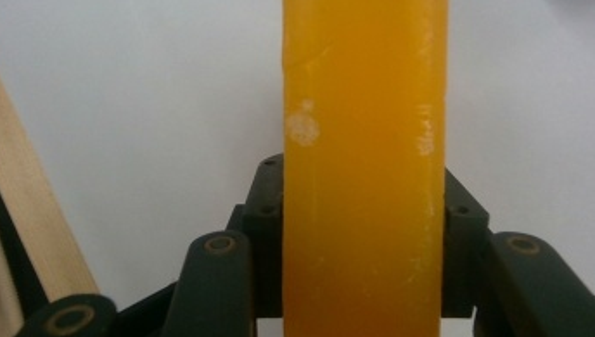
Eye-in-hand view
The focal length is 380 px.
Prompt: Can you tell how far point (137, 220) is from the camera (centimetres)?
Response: 17.0 centimetres.

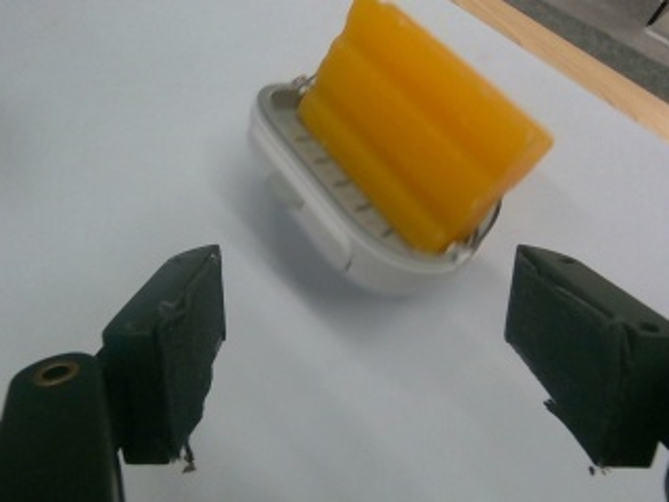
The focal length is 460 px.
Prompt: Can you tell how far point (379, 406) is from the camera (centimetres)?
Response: 20.7 centimetres.

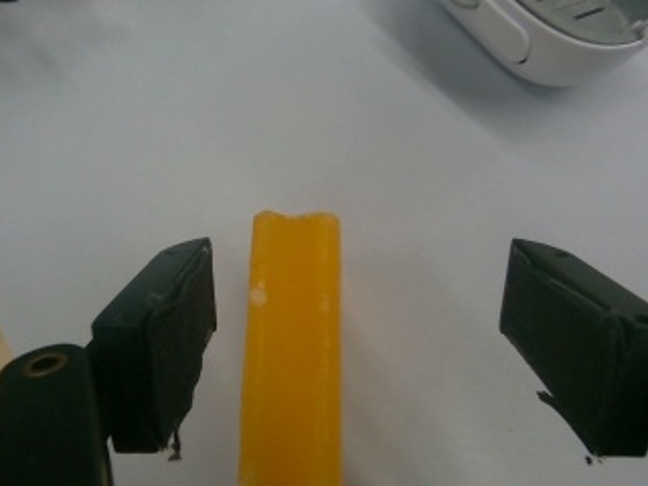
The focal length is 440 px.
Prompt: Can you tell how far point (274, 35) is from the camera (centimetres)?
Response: 24.8 centimetres.

